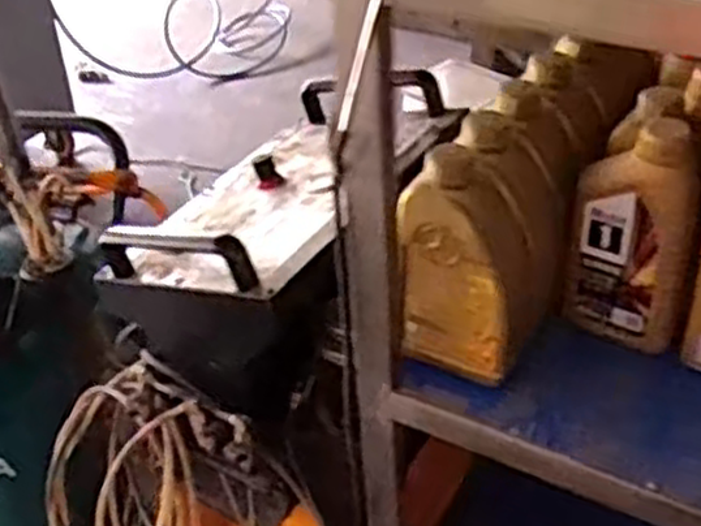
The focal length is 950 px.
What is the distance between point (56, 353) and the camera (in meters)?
1.394

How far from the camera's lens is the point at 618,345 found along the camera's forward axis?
0.931 metres

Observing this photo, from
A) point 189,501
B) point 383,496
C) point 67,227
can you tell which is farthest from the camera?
point 67,227

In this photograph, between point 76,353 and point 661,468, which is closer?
point 661,468

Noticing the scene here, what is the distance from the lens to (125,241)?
1121mm

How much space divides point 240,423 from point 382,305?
295 millimetres

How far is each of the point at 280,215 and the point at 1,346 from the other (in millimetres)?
524

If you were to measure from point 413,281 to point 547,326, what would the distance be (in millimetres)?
157

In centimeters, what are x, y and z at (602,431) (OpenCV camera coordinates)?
(22.0, 14.7, 83.6)

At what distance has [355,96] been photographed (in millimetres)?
704

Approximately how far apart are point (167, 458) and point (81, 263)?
0.352 m

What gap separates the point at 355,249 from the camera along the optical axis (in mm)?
819

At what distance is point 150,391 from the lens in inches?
43.76

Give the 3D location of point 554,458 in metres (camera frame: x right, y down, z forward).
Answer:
(0.179, 0.173, 0.841)

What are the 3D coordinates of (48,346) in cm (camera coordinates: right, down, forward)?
(-44.6, 12.4, 138.3)

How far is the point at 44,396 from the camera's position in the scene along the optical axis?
4.690ft

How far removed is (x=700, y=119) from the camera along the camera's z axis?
907 millimetres

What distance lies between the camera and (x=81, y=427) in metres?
1.245

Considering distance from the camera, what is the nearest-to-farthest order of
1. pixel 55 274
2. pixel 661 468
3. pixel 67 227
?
pixel 661 468 → pixel 55 274 → pixel 67 227

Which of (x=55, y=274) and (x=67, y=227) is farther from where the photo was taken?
(x=67, y=227)

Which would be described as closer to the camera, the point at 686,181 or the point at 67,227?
the point at 686,181

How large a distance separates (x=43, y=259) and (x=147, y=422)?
32.4 centimetres

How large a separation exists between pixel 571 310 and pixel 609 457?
16.6cm
